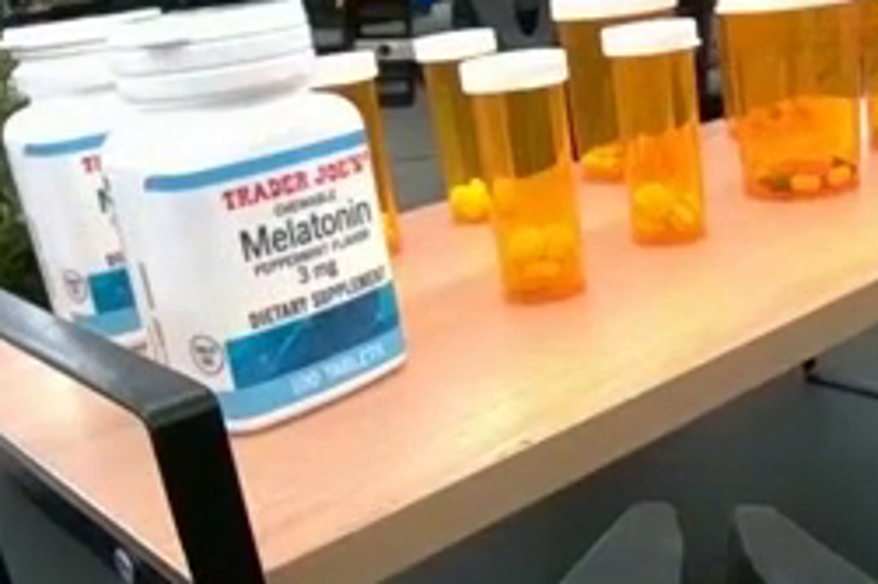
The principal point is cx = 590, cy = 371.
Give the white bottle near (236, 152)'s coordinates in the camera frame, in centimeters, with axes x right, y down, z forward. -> (-6.9, -4.2, 22.0)
